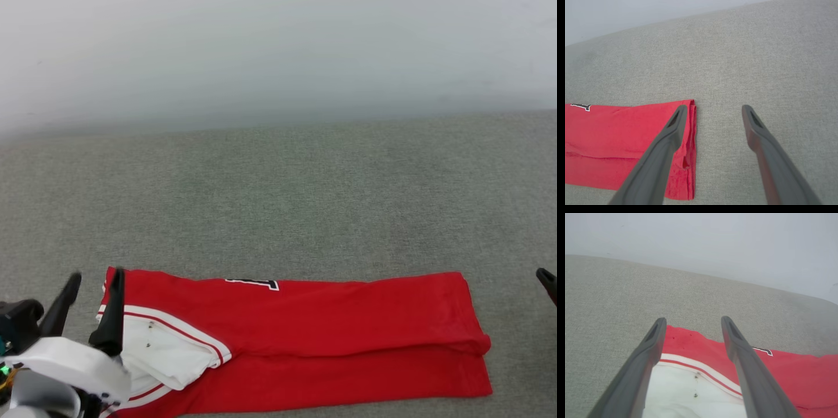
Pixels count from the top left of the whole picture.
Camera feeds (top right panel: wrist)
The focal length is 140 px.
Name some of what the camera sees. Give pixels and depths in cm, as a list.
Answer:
- garment [616,130]: 25.2 cm

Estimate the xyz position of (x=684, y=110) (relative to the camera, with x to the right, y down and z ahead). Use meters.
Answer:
(-0.012, 0.006, 0.100)

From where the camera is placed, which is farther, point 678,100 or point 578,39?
point 578,39

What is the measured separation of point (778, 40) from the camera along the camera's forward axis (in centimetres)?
25.5

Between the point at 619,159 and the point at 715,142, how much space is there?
6.26 inches

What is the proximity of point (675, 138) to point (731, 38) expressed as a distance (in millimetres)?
269

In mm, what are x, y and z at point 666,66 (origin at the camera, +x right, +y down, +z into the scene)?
(-73, -75, 298)

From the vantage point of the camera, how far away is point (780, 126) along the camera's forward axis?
19.2 cm

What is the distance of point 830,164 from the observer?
160 millimetres

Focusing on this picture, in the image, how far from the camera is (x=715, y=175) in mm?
193

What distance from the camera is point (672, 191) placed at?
19.5 centimetres

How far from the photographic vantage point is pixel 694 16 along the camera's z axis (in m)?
0.383

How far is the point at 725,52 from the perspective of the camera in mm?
274

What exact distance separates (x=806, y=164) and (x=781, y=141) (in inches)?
1.53

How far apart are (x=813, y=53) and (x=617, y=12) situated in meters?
0.683

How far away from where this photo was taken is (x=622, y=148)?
0.235m

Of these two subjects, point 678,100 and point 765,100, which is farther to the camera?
point 678,100

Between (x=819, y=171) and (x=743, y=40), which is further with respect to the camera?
(x=743, y=40)
